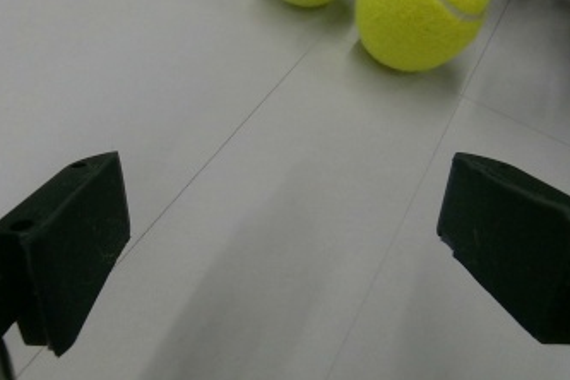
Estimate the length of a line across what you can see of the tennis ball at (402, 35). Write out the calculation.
Actual size ≈ 5.7 cm
Opposite edges: (360, 35), (475, 35)
Size in the image = 475 − 360 = 115 px
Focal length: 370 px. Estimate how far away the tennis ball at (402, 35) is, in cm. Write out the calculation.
Distance = focal length × actual size ÷ size in the image = 370 × 5.7 ÷ 115 = 18.3 cm
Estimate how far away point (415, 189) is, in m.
0.18
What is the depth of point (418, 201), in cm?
17.9
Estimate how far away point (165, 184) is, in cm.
17.0
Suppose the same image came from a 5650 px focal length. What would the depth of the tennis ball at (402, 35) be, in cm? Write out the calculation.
Distance = focal length × actual size ÷ size in the image = 5650 × 5.7 ÷ 115 = 280.0 cm
